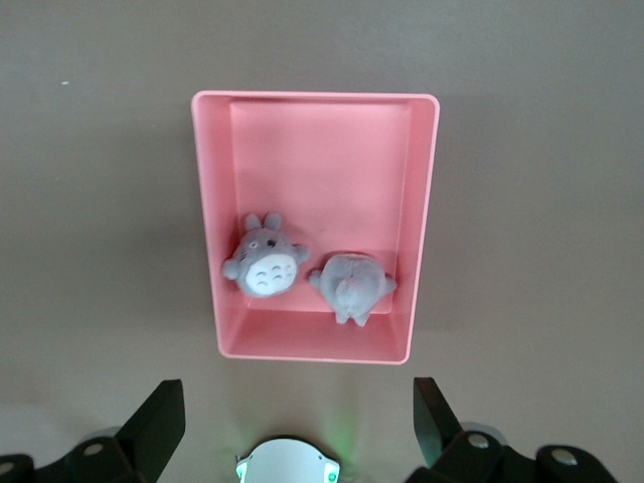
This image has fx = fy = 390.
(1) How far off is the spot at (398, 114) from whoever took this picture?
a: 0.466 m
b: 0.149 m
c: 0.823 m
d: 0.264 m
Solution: a
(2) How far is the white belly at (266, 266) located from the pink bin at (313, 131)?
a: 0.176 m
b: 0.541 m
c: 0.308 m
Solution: a
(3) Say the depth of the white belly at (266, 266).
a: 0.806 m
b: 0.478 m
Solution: b
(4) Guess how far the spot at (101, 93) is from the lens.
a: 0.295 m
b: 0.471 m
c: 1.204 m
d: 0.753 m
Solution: b
